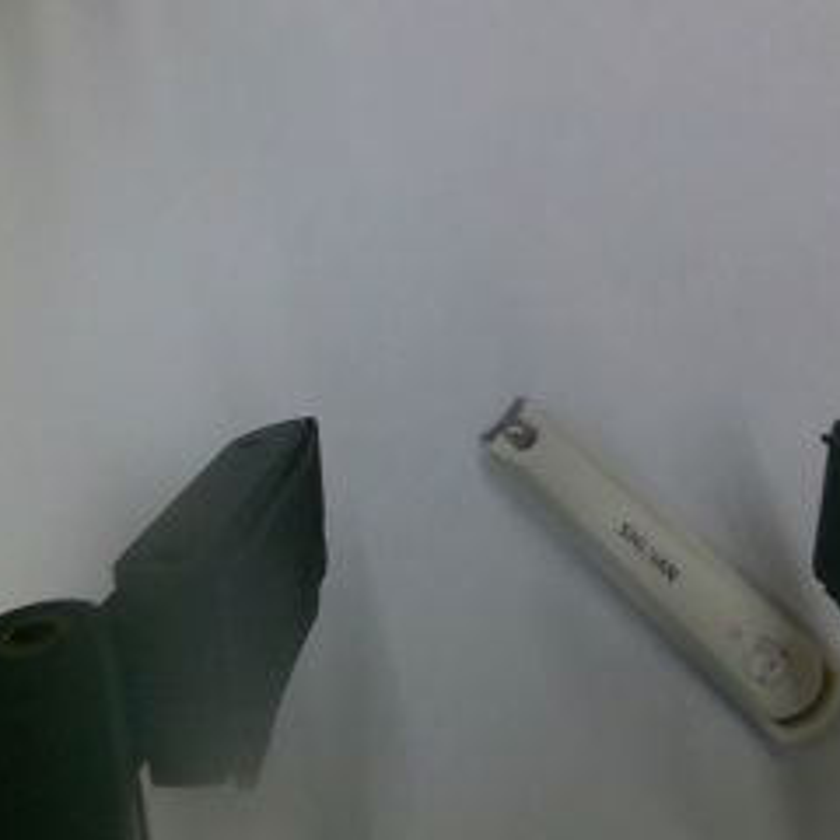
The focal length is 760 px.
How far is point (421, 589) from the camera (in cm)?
13.9
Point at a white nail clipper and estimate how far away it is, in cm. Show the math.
Pixel: (764, 659)
Edges: (511, 410), (823, 722)
Apparent size = √((823 - 511)² + (722 - 410)²) = 441 px
Physical size ≈ 7.2 cm
Depth = focal length × physical size / apparent size = 760 × 7.2 / 441 = 12.4 cm
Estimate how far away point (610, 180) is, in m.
0.15
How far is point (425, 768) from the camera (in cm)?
13.2
